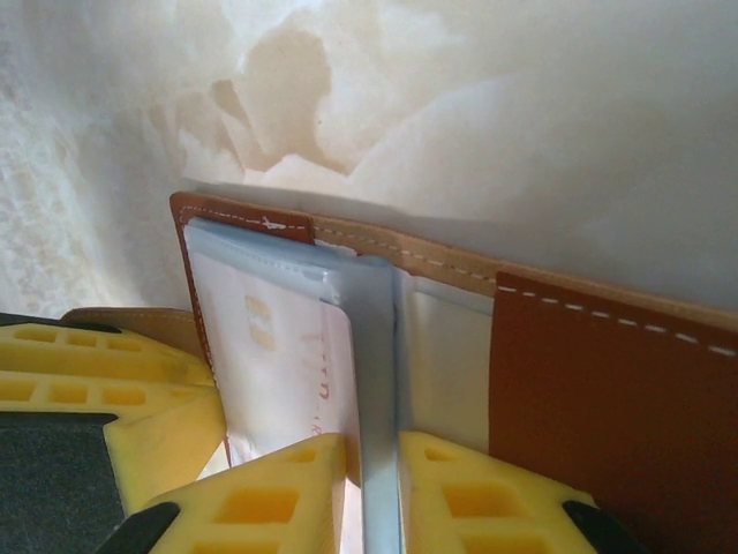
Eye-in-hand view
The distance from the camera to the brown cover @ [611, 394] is 6 centimeters.
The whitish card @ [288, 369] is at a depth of 10 centimeters.
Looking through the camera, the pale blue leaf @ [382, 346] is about 8 centimeters away.
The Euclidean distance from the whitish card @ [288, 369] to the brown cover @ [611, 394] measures 6 centimeters.
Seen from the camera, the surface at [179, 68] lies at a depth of 11 centimeters.
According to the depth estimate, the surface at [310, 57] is 8 centimeters from the camera.
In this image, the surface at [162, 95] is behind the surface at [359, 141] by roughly 4 centimeters.
